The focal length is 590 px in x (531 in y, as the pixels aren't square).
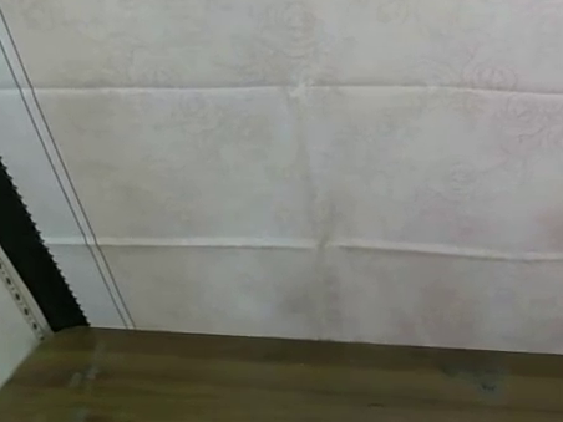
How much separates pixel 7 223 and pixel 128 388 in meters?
0.237

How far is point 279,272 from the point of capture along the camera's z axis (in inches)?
26.71

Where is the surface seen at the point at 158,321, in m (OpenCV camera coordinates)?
(-0.151, 0.154, 0.761)

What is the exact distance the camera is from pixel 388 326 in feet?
2.267

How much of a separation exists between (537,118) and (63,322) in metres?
0.628

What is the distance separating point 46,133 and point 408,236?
1.219ft

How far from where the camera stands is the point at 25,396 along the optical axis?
2.241 ft

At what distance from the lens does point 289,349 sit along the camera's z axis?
71.3cm

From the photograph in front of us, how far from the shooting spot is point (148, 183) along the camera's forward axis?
63.2 centimetres

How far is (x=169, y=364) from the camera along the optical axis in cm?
70.7

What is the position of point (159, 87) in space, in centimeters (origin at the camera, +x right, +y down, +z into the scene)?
(-10.6, -12.2, 56.7)

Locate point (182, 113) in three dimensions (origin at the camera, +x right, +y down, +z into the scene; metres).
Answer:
(-0.088, -0.099, 0.576)

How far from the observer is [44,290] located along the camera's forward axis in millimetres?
750

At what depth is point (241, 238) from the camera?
66.0 centimetres

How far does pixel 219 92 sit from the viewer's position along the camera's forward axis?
1.843 feet
